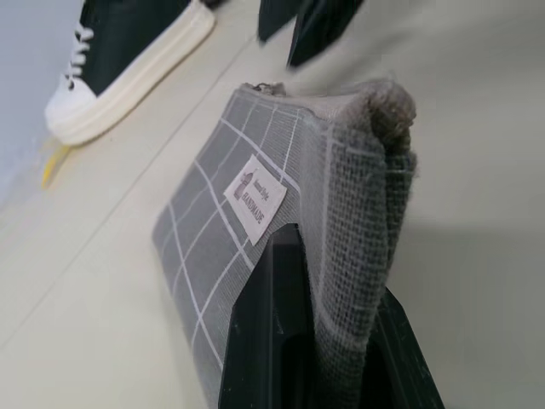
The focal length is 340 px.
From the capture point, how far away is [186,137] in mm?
308

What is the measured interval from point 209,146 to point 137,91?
0.27 metres

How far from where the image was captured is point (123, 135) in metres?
0.41

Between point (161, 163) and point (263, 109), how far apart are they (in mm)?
174

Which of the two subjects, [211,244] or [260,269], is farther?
[211,244]

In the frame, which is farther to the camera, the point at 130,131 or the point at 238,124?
the point at 130,131

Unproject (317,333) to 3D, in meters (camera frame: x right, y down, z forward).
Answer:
(0.008, 0.022, 0.059)

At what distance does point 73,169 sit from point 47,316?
9.45 inches

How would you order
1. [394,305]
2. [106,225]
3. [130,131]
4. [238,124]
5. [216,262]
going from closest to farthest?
[394,305]
[216,262]
[238,124]
[106,225]
[130,131]

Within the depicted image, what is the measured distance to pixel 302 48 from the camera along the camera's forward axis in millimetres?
182

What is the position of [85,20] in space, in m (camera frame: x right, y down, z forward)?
(-0.219, -0.219, 0.391)

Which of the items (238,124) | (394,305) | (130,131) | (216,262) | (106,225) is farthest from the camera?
(130,131)

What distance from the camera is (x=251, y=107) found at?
17.5 centimetres

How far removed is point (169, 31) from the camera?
16.38 inches

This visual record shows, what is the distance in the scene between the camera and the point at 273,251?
7.3 cm

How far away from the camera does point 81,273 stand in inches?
10.48

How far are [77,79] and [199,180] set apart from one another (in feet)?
1.07

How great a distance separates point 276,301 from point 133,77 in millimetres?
430

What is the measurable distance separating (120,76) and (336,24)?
0.33 meters

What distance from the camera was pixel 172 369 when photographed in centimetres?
15.0

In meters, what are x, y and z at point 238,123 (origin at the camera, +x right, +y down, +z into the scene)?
(-0.019, -0.046, 0.185)

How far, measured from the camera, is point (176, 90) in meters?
0.40

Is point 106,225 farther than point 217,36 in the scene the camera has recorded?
No
